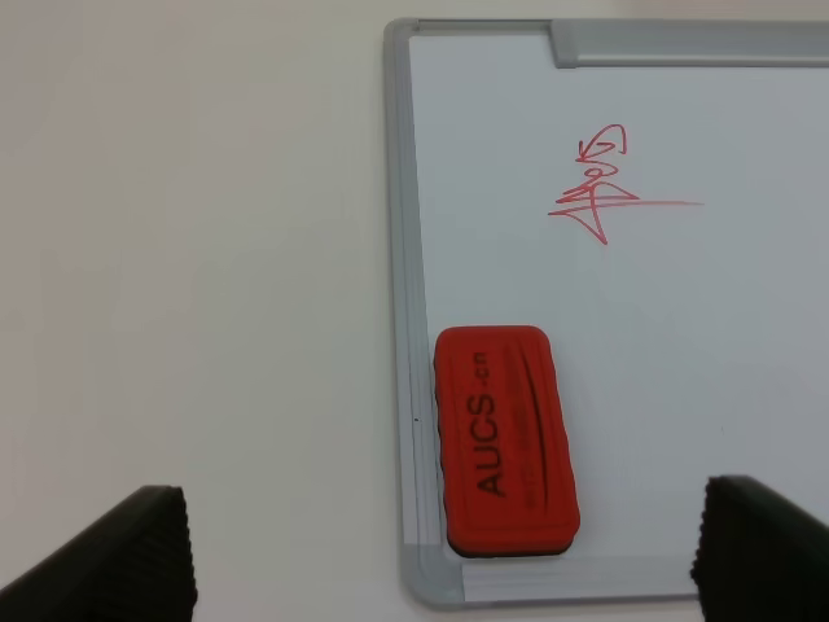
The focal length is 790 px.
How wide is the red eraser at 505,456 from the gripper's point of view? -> Maybe 5.8 centimeters.
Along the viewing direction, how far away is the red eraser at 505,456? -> It's roughly 36.2 centimeters from the lens.
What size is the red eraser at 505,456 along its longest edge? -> About 11.3 centimeters, I think.
